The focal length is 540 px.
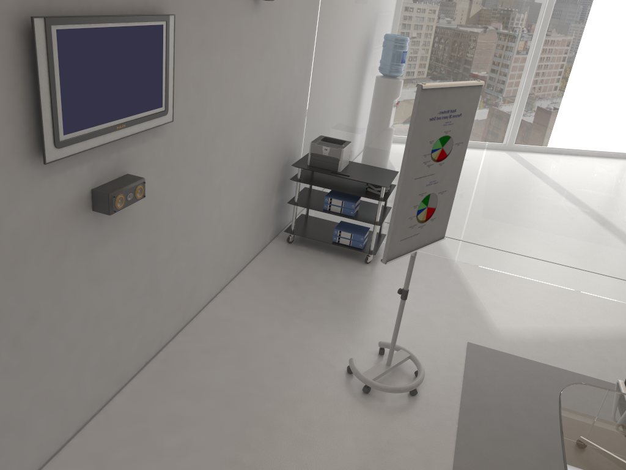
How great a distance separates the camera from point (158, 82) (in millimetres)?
2956

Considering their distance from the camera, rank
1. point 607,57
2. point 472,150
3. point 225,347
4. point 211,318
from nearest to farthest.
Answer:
point 225,347
point 211,318
point 607,57
point 472,150

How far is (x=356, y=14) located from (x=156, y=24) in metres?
2.90

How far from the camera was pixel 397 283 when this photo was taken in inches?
205

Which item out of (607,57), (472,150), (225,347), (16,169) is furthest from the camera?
(472,150)

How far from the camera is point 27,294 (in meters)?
2.47

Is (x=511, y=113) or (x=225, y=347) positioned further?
(x=511, y=113)

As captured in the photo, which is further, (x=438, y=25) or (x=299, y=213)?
(x=299, y=213)

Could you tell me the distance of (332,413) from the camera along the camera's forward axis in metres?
3.52

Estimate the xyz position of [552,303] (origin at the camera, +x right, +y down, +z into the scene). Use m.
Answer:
(2.32, 0.66, 5.24)

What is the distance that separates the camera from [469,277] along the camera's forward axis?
5512 mm

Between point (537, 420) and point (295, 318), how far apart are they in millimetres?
1923

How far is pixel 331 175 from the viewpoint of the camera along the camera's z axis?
5.65 metres

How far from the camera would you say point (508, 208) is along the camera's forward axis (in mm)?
5450

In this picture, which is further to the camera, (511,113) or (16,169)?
(511,113)

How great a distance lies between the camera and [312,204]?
5553 millimetres

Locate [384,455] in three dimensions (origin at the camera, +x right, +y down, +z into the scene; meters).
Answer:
(0.43, 1.32, 3.26)

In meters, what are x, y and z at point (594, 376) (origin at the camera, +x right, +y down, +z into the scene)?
(2.21, 1.10, 4.25)

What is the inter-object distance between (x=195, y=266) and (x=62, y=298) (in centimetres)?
144

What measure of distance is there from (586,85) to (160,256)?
396cm

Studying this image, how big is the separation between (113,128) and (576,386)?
2.76m

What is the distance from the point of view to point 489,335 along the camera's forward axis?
181 inches

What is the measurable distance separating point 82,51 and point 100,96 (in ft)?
0.77
